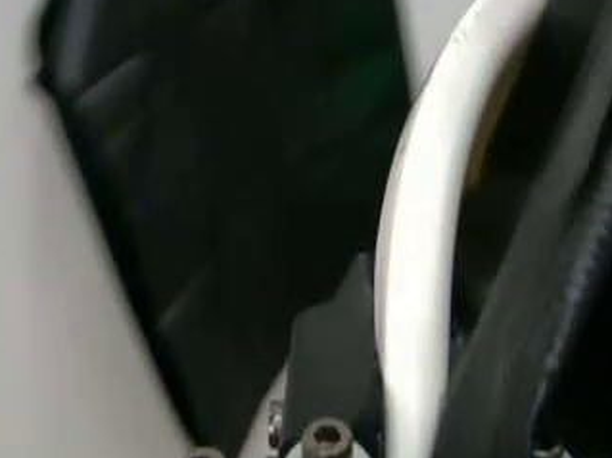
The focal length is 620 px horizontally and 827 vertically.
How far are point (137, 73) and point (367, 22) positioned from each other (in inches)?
8.20

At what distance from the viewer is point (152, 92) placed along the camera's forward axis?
1.359ft

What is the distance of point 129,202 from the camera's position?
408 mm

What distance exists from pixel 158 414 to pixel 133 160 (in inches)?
6.45

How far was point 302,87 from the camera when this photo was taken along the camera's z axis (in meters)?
0.499

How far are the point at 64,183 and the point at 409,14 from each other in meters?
0.344

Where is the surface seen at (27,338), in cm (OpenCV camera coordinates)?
(-18.6, 5.6, 42.4)

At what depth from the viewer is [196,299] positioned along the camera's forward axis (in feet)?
1.474

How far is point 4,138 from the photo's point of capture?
407mm

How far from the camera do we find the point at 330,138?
521 millimetres

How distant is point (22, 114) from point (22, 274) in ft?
0.257

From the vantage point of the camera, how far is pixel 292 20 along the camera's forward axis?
488 millimetres

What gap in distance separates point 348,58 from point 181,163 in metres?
0.165

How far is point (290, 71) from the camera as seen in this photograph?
49.2 centimetres

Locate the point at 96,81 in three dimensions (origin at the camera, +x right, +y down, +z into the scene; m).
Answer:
(-0.126, -0.066, 0.391)

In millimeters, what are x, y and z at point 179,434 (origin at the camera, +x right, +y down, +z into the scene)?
(-102, 126, 503)

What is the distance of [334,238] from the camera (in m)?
0.542

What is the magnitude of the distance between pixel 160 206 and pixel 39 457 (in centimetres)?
15.8
